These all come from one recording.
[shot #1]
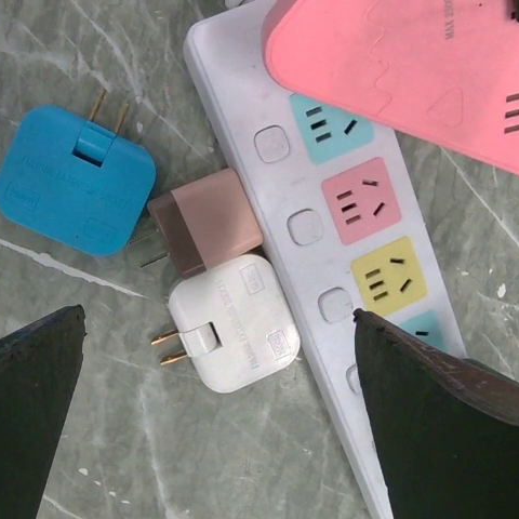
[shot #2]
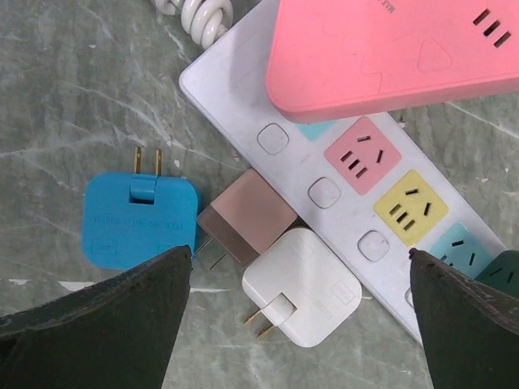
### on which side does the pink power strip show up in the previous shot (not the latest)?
right

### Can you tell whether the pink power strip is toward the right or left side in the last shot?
right

